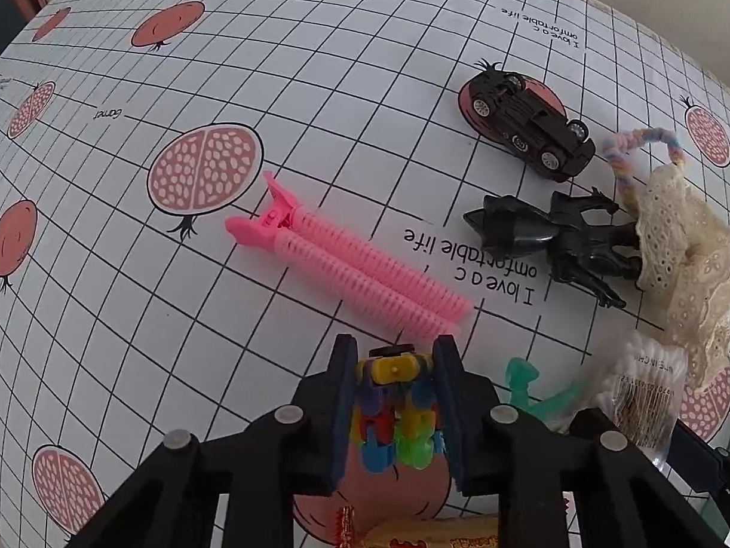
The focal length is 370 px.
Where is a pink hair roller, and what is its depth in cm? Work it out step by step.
Pixel: (377, 284)
Edges: (263, 213), (449, 333)
Apparent size = √((449 - 263)² + (333 - 213)²) = 221 px
Physical size ≈ 9.9 cm
Distance = focal length · physical size / apparent size = 370 · 9.9 / 221 = 16.6 cm
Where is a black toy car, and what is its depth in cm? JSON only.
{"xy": [527, 125], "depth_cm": 18.4}
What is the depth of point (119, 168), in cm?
18.3
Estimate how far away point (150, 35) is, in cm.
23.1
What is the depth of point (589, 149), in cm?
17.6
